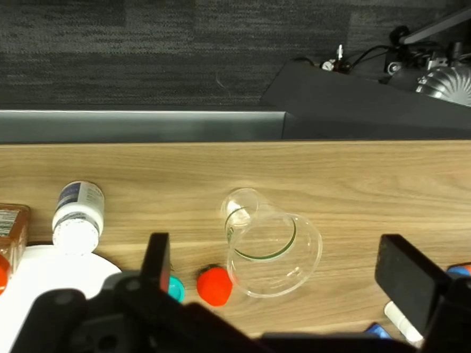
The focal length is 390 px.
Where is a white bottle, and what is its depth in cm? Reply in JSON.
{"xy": [78, 218], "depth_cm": 34.2}
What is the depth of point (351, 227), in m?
0.513
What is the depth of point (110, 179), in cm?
41.9
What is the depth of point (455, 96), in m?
1.000
